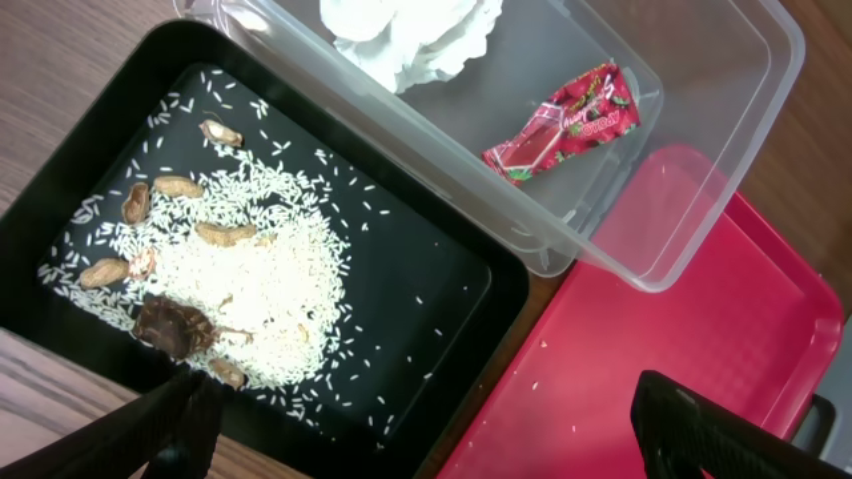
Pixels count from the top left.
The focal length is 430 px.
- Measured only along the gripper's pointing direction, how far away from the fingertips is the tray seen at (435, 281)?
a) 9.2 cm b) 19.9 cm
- b) 19.9 cm
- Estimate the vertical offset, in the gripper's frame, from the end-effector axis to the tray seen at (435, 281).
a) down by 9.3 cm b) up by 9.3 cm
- a) down by 9.3 cm
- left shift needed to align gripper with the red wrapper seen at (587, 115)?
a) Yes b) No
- b) No
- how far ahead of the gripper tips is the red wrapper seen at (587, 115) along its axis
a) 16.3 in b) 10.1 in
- b) 10.1 in
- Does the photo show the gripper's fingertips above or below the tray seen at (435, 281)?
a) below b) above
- a) below
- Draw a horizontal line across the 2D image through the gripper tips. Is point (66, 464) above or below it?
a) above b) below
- b) below
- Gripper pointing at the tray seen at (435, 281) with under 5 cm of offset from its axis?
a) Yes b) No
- b) No
